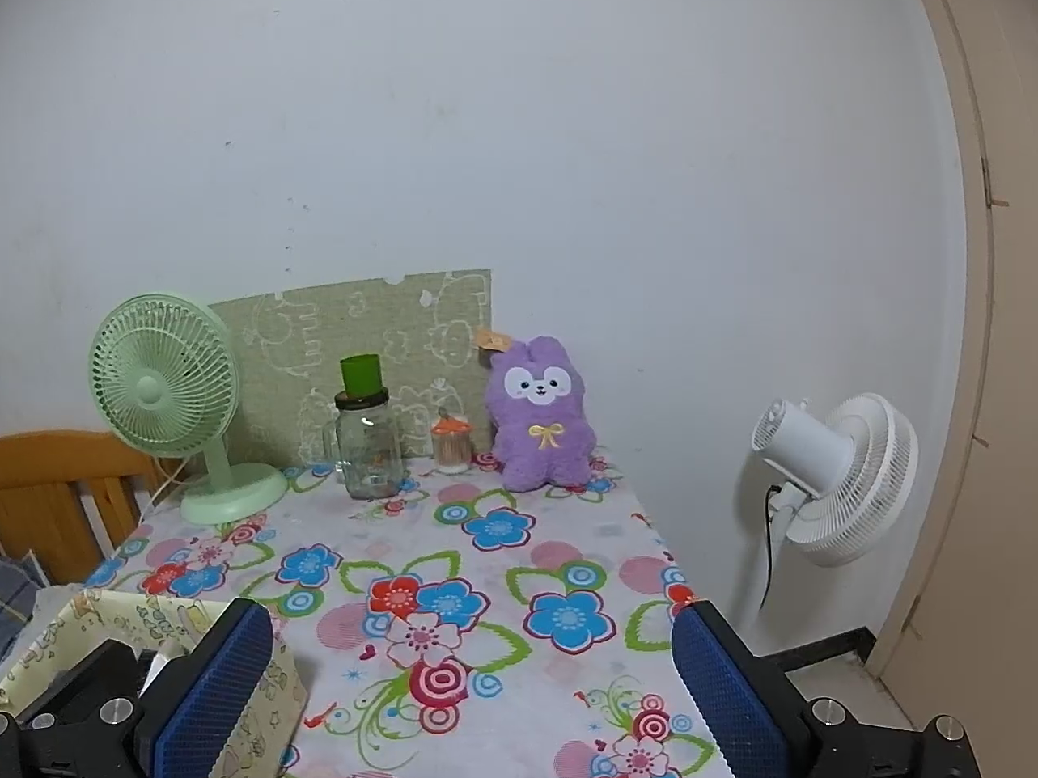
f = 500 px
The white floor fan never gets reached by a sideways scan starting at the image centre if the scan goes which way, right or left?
Left.
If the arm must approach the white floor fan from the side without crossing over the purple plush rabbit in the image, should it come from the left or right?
Right.
